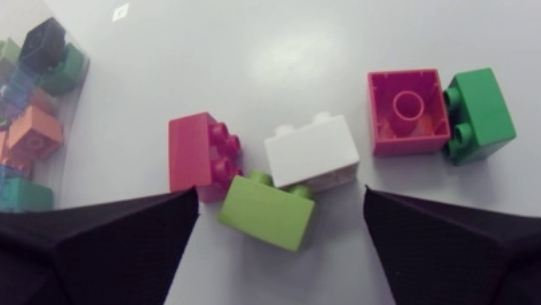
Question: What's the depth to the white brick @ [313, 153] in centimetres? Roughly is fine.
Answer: 11 centimeters.

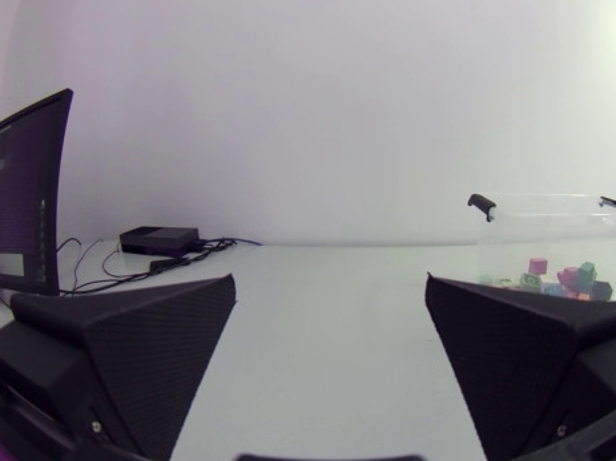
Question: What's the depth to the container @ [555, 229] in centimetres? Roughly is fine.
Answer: 28 centimeters.

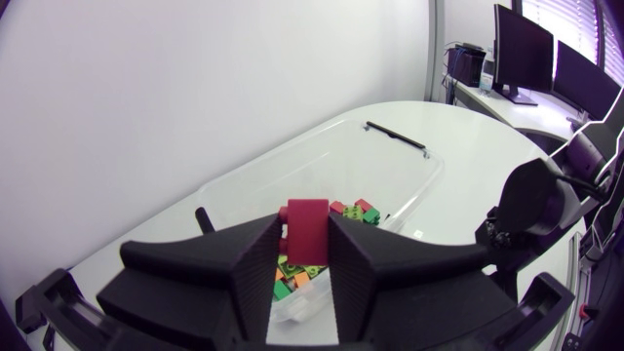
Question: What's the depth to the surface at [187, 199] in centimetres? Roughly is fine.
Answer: 51 centimeters.

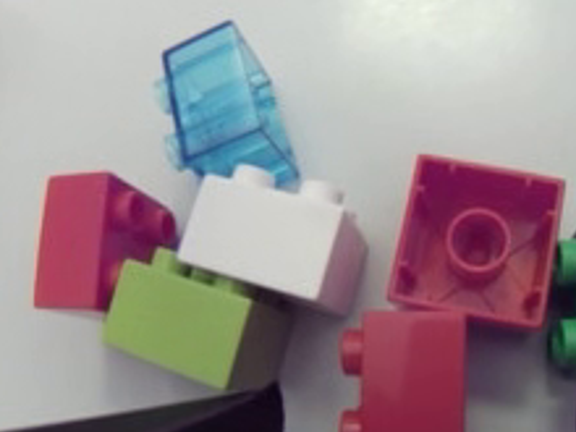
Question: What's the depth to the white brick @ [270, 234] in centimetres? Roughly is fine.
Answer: 12 centimeters.

